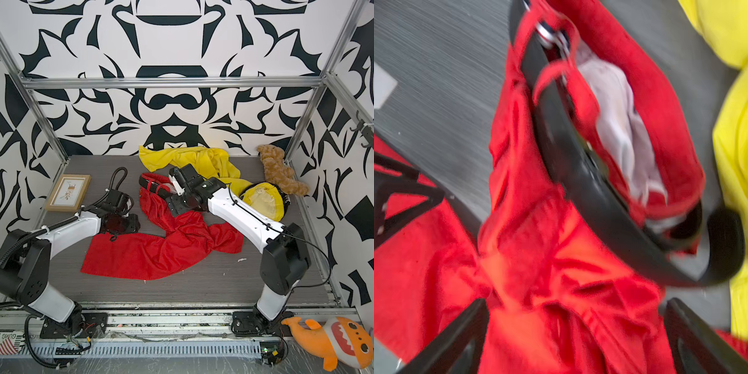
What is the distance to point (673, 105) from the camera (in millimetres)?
217

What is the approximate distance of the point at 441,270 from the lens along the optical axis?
277mm

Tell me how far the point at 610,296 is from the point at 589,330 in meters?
0.06

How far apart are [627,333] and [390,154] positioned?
36.4cm

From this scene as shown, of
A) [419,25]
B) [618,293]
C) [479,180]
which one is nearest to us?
[618,293]

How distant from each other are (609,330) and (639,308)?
4.0 centimetres

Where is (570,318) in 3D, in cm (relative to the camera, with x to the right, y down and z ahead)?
(1.2, 14.0, 23.8)

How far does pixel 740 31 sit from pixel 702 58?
1.78 inches

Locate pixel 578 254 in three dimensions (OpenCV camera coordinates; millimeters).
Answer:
(16, 58, 191)

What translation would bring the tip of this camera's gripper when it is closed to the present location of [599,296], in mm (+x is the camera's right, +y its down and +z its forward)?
(28, 47, 105)

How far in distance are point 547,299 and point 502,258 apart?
0.215 ft

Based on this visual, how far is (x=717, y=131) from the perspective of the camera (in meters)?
0.23

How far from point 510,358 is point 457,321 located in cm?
20.8

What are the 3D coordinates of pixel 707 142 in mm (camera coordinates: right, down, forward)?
(187, -53, 249)

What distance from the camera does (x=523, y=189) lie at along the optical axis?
0.17m

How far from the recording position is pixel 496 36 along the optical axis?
0.32 meters

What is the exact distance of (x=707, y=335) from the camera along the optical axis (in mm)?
68

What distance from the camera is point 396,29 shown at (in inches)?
13.54

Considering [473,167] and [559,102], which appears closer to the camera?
[559,102]

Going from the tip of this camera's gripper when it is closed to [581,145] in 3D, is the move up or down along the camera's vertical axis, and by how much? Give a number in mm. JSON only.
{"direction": "up", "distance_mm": 76}

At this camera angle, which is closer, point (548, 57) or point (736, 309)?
point (548, 57)

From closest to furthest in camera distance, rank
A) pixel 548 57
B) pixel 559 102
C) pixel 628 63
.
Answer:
pixel 559 102 < pixel 548 57 < pixel 628 63

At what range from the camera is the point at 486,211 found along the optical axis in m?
0.29

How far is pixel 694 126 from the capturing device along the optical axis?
253 mm

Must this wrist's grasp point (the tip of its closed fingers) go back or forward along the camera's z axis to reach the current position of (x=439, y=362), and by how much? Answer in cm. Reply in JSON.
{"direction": "back", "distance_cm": 3.5}

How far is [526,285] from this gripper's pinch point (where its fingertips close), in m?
0.11

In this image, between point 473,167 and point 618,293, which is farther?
point 473,167
